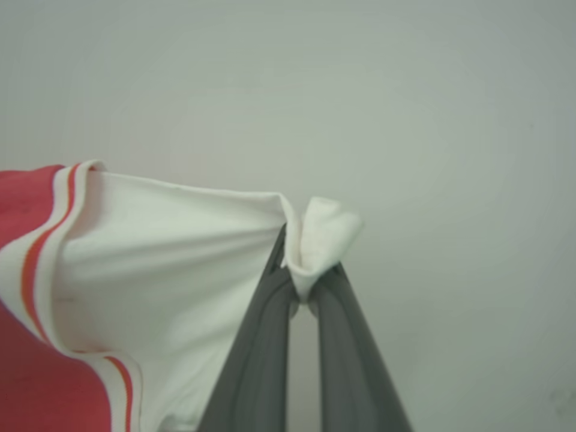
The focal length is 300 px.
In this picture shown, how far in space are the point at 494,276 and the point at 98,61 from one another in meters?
0.359

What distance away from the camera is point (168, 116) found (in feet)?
0.701

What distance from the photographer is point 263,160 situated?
0.222 metres

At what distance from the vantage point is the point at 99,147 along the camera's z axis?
0.719ft

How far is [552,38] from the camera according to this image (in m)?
0.199

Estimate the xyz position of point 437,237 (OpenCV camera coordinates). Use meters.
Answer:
(0.126, 0.018, 0.238)

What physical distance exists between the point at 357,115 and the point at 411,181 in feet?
0.223

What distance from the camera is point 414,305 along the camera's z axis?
25.5 centimetres

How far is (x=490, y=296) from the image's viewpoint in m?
0.254

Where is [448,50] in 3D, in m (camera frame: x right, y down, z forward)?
(0.117, -0.121, 0.202)

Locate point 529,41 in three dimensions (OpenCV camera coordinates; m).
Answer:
(0.180, -0.131, 0.200)

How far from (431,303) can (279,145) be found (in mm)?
192

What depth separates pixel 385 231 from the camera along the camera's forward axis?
0.237m

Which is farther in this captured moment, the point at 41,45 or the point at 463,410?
the point at 463,410

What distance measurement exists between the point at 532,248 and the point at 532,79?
141mm

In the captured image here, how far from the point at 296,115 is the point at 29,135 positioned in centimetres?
19.9

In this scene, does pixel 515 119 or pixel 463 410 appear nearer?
pixel 515 119

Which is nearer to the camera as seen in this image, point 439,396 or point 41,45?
point 41,45

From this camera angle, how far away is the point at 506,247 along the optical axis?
9.52 inches

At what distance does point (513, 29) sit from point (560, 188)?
13.5 centimetres

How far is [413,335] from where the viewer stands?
0.262 metres
